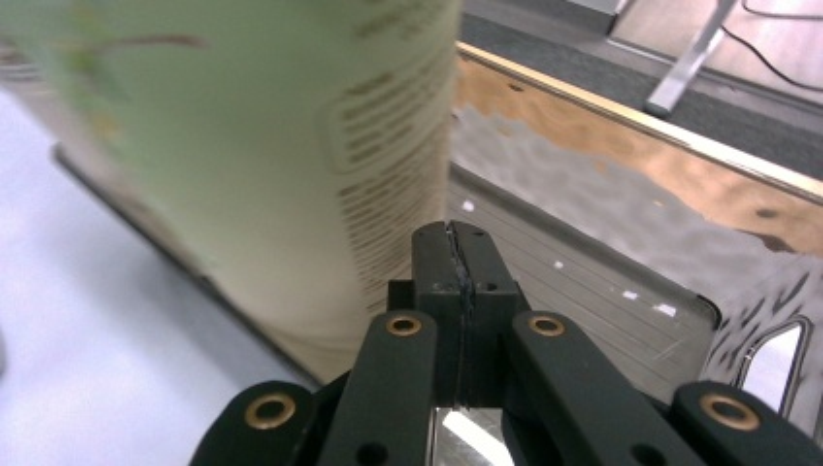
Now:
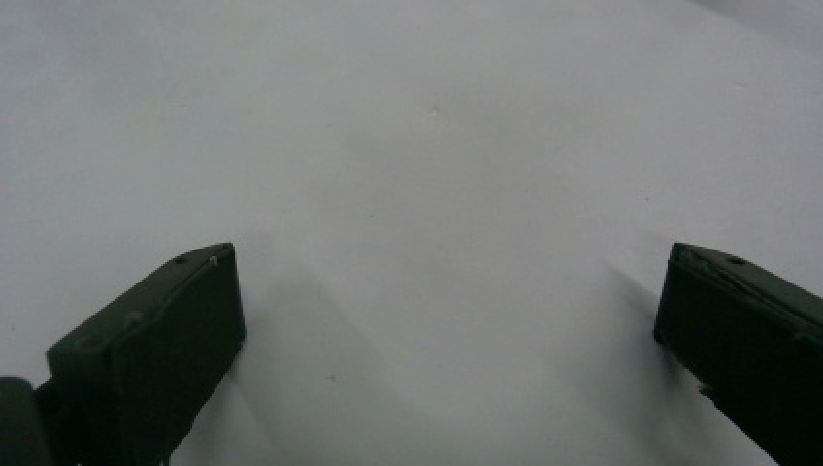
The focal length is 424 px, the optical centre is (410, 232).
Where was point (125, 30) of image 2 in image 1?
out of view
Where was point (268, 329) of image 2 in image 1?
out of view
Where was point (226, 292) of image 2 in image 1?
on the gripper
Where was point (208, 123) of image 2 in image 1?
out of view
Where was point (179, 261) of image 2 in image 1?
on the gripper
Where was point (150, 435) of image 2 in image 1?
on the gripper
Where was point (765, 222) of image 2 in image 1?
out of view
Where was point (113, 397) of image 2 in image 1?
on the gripper
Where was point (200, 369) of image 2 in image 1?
on the gripper
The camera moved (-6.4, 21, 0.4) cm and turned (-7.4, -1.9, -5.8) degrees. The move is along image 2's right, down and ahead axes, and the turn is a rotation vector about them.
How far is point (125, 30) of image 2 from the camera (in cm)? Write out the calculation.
Match in image 1: out of view, so can't triangulate
Depth by eye ≈ 14.1 cm
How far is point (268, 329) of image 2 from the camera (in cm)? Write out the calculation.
Match in image 1: out of view, so can't triangulate
Depth by eye ≈ 9.6 cm
